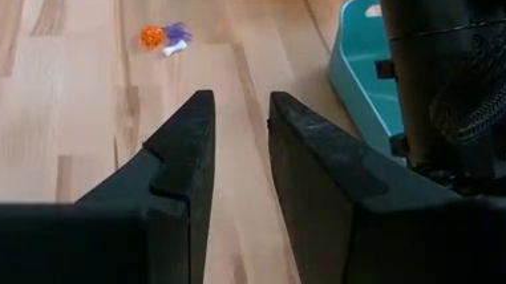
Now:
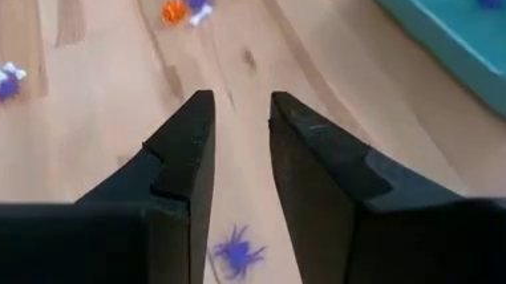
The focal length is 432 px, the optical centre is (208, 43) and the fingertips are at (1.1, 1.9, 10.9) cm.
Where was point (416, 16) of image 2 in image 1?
[361, 107]
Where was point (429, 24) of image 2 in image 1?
[370, 116]
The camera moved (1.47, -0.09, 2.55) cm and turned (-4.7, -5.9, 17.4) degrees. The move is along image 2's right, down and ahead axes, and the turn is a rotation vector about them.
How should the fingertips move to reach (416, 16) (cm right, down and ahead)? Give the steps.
In image 1: (361, 107)
Lens distortion: small
Corrected for the turn = (361, 107) rotated by (4.7, 5.9, -17.4) degrees = (419, 16)
Shift in x = 419 - 416 = 3 px, too small to triangulate
Estimated depth ~ 32.7 cm
Right of the camera ~ 15.9 cm
Down from the camera ~ -2.1 cm
From the fingertips = (right, down, depth) - fingertips = (15.9, -2.1, 32.7) - (1.1, 1.9, 10.9) = (14.8, -4.0, 21.8) cm
Would closing now pinch that exact spot? no
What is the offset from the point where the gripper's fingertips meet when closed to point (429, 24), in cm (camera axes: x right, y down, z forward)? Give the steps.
In image 1: (370, 116)
Lens distortion: small
Corrected for the turn = (370, 116) rotated by (4.7, 5.9, -17.4) degrees = (431, 22)
Shift in x = 431 - 429 = 2 px, too small to triangulate
Estimated depth ~ 31.5 cm
Right of the camera ~ 16.3 cm
Down from the camera ~ -1.4 cm
From the fingertips = (right, down, depth) - fingertips = (16.3, -1.4, 31.5) - (1.1, 1.9, 10.9) = (15.2, -3.3, 20.6) cm
Would closing now pinch that exact spot? no
